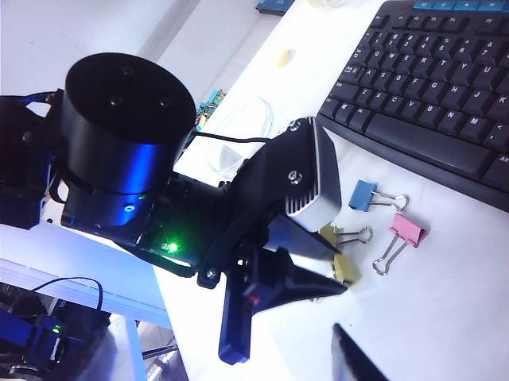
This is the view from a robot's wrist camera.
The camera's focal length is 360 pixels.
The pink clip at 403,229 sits 27.9 cm from the camera.
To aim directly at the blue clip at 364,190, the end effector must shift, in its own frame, down.
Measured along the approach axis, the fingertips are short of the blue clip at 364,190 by 21.2 cm.
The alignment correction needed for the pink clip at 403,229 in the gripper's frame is 11.7 cm right and 9.0 cm down.
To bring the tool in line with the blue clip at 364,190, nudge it right.
